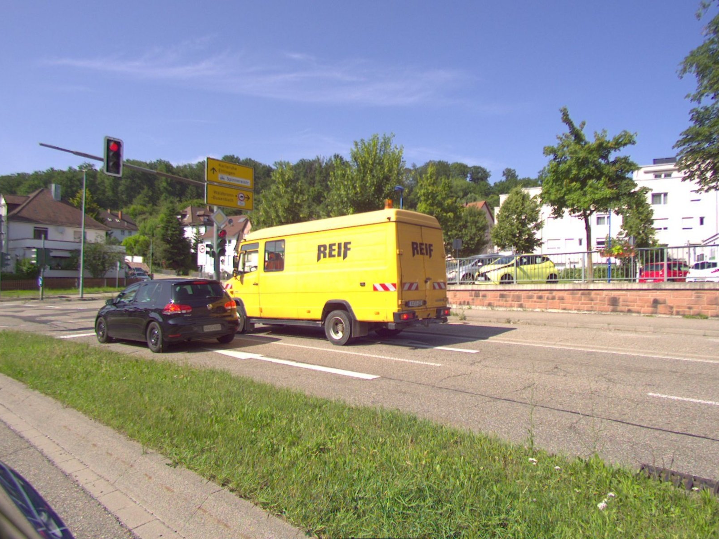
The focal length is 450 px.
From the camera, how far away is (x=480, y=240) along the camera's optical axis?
1981 inches

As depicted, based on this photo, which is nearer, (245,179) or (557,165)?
(557,165)

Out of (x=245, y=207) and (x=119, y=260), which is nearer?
(x=245, y=207)

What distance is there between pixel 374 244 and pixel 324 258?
1391mm

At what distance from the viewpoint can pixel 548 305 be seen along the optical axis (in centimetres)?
1489

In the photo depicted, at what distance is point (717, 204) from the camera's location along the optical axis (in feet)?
147

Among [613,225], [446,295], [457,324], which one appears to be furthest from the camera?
[613,225]

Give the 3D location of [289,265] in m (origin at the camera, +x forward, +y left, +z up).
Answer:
(10.65, 1.65, 0.09)

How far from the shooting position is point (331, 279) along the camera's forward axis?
9684mm

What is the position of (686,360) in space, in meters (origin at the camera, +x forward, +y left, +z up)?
(7.15, -5.37, -1.44)

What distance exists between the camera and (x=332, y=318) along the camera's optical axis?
31.5ft

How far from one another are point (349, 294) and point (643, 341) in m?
6.06

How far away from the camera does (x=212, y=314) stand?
30.1 feet

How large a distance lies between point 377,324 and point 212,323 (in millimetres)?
3677

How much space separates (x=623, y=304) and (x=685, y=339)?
4.57 metres

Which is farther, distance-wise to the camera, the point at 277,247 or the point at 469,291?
the point at 469,291

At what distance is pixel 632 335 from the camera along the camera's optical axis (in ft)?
32.1

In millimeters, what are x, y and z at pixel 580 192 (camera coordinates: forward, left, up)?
(15040, -7565, 2549)

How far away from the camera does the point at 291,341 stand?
10331mm

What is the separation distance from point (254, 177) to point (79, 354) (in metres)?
13.8

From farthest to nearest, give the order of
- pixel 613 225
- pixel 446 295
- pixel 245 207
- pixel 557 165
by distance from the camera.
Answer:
pixel 613 225 > pixel 245 207 > pixel 557 165 > pixel 446 295

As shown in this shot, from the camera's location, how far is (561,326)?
11904 mm

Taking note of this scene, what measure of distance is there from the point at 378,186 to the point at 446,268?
12.2 metres
